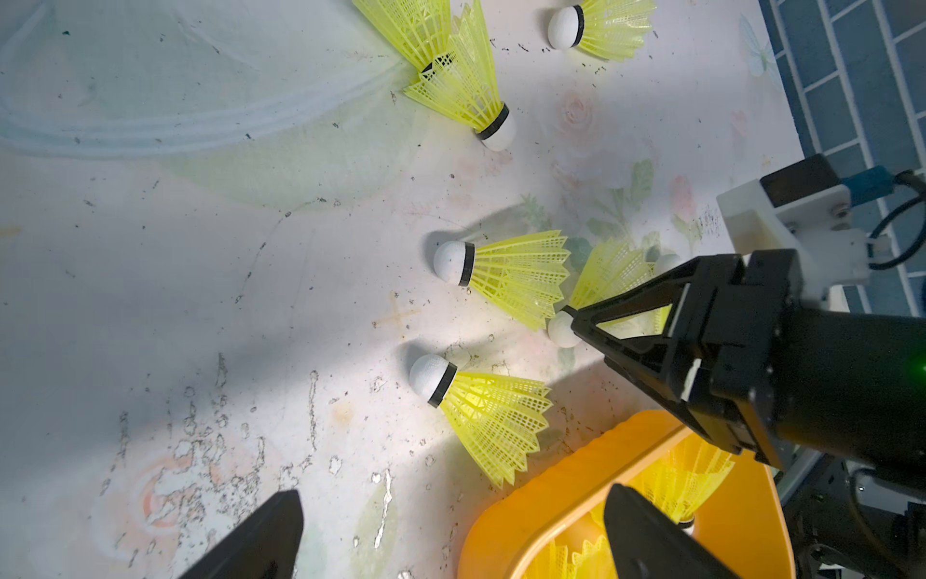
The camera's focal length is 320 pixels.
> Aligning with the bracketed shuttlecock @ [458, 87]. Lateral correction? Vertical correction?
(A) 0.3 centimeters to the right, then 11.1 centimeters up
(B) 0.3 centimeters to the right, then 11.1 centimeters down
(A) 0.3 centimeters to the right, then 11.1 centimeters up
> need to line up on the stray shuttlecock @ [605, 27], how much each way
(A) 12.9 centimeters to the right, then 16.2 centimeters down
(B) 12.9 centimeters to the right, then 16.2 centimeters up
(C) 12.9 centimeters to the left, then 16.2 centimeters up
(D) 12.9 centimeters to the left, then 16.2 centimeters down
(B) 12.9 centimeters to the right, then 16.2 centimeters up
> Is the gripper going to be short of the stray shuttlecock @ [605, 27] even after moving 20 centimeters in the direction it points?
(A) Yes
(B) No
(A) Yes
